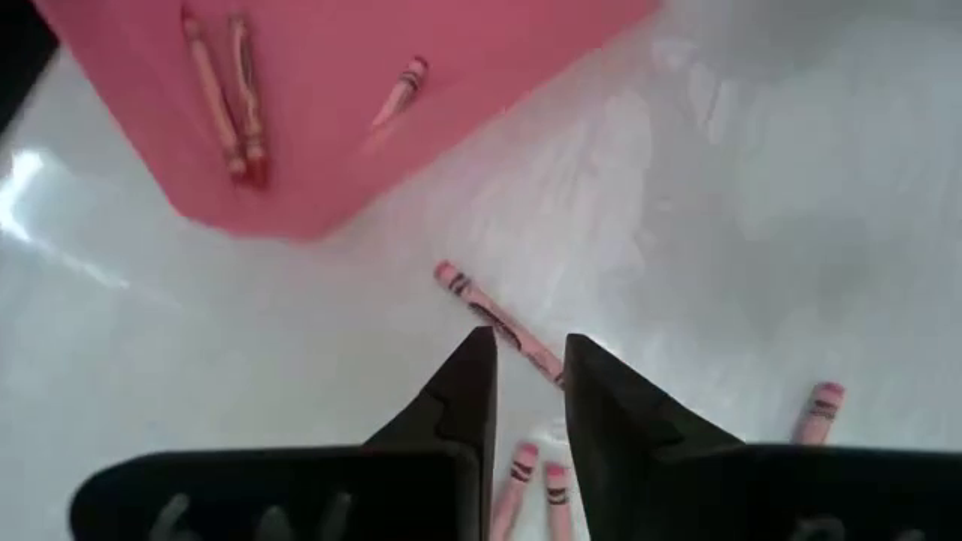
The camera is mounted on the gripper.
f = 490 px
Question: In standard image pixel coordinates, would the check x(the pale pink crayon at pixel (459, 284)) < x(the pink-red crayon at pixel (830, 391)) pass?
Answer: yes

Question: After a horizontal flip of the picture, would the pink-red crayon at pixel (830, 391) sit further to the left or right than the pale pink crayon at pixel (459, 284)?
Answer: left

